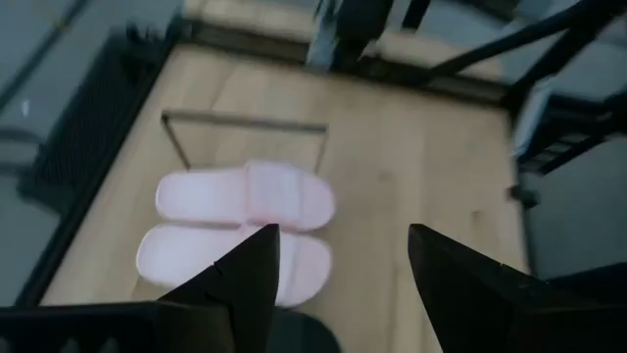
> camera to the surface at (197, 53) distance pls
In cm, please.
61.3 cm.
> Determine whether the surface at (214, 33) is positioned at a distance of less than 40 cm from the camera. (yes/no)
No.
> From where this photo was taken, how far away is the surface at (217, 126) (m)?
0.554 m.
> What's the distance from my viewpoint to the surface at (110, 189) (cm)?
48.5 cm.
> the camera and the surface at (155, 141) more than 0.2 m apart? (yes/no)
Yes.
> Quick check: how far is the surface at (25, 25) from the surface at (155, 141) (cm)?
166.0 cm.
